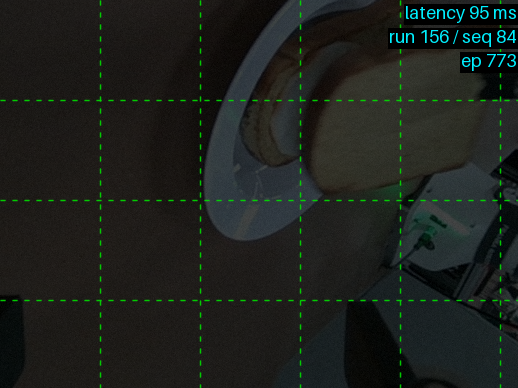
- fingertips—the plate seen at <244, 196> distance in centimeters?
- 22.5 centimetres.
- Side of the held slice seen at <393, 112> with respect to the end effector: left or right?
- Right.
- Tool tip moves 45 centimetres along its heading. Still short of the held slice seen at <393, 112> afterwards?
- No.
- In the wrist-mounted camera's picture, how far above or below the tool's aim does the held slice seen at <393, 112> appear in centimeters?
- Up: 5.3 centimetres.
